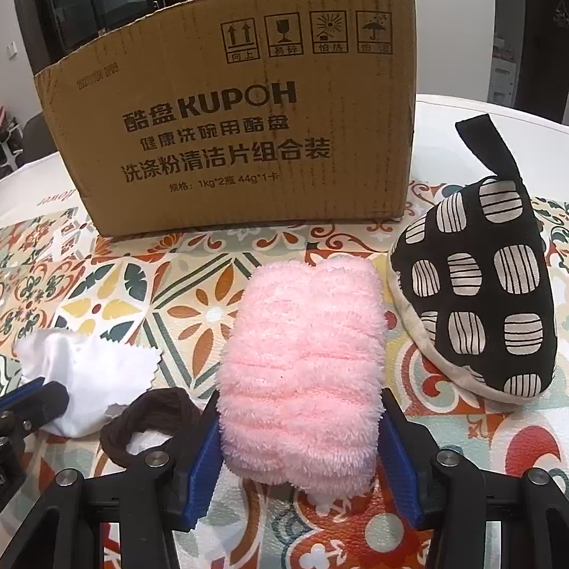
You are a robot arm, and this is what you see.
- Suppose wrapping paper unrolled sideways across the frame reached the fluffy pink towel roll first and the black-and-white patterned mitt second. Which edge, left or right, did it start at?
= left
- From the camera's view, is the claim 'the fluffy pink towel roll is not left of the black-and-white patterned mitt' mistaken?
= yes
